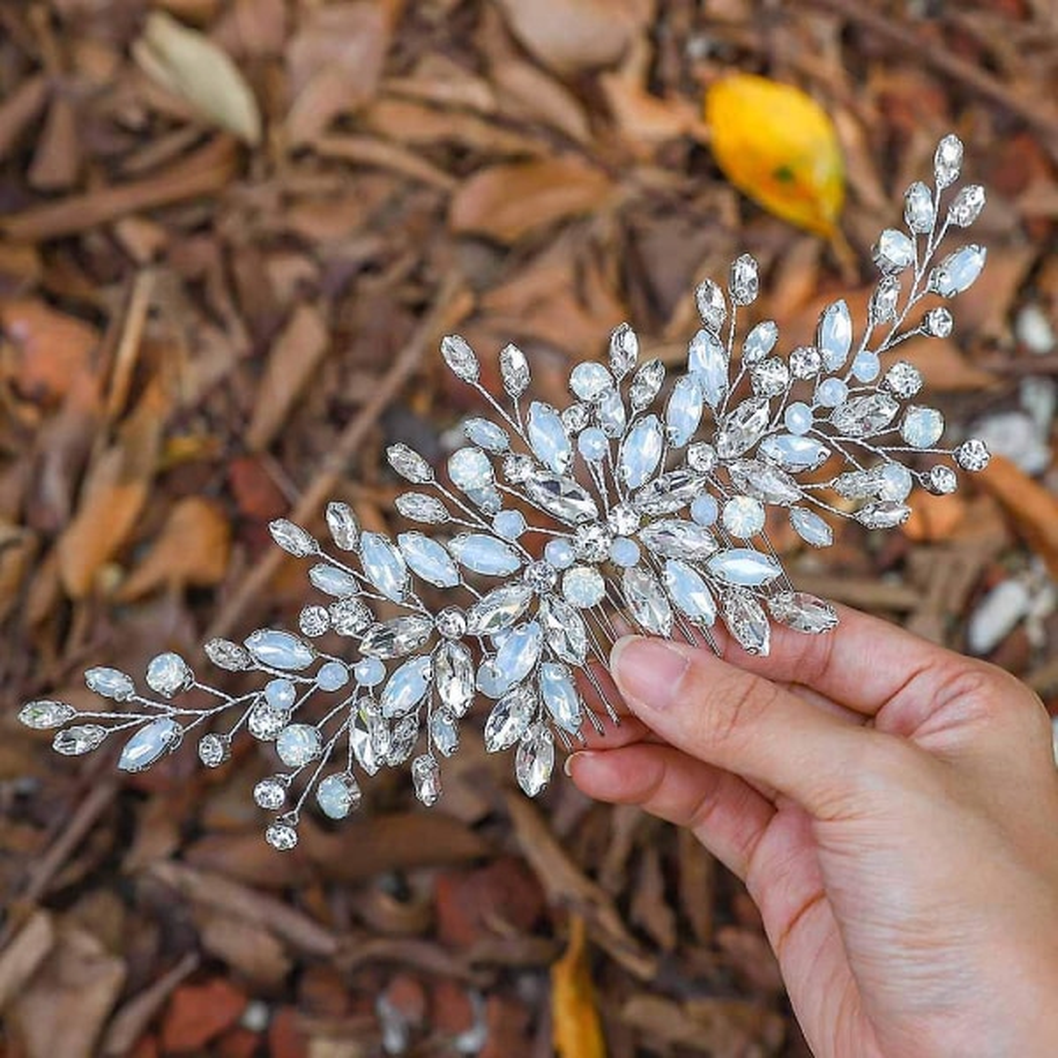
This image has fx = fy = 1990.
From where the camera stands, is the clear crystal near 535,760 or the twig near 341,457 closer?
[a] the clear crystal [b] the twig
[a] the clear crystal
Given 67 cm, is the marquise-cut crystal near 679,540 nearer the camera than that?
[a] No [b] Yes
[b] Yes
Could you tell me how far apart point 364,251 and the twig near 341,457 really are?
[a] 1.6 cm [b] 0.8 cm [c] 3.1 cm [d] 6.0 cm
[d] 6.0 cm
